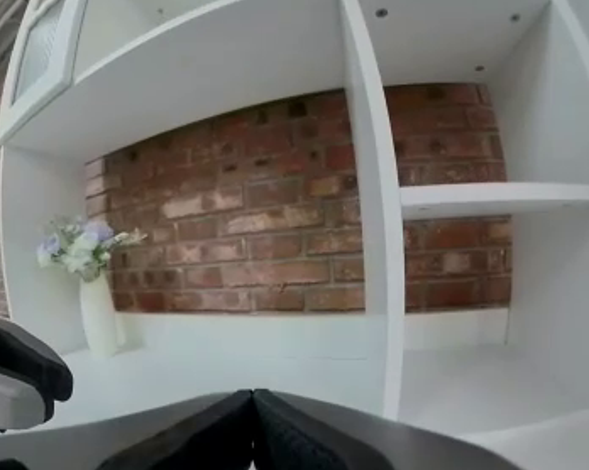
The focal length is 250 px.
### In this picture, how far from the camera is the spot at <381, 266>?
about 25.4 cm

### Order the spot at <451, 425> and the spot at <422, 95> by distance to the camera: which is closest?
the spot at <451, 425>

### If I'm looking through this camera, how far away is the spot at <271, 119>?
about 56.2 cm

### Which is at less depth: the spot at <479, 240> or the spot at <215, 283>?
the spot at <479, 240>

